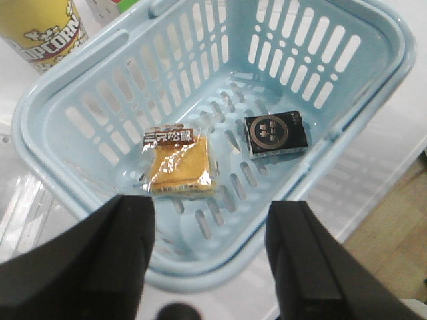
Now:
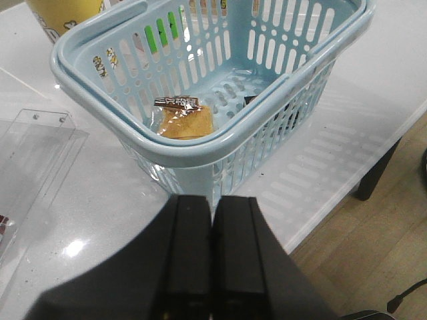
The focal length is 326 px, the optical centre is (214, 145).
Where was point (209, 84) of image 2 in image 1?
[204, 92]
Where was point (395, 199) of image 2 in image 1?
hidden
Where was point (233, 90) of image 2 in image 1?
[231, 100]
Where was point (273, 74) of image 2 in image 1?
[278, 84]
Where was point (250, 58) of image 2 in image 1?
[251, 62]
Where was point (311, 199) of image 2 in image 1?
hidden
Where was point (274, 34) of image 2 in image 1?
[282, 45]
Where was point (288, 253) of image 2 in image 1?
hidden
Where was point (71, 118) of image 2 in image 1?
hidden
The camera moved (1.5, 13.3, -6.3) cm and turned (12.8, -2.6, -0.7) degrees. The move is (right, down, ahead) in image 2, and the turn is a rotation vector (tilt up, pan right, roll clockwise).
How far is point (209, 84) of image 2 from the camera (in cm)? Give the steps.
Match in image 1: (204, 92)
Lens distortion: small
Corrected for the turn = (204, 92) rotated by (-12.8, 2.6, 0.7) degrees = (219, 165)
Disparity in y = 165 − 84 = 81 px
Pixels from centre = 165 − 145 = 20 px
Depth = (focal length × move down − pixels from centre × move ahead) / disparity = (326 × 13.3 − 20 × (-6.3)) / 81 = (4335.8 − (-126)) / 81 = 4461.8 / 81 = 55.1 cm
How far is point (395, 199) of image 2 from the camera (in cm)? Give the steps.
Match in image 1: hidden, so can't triangulate
Estimated depth ≈ 123.1 cm
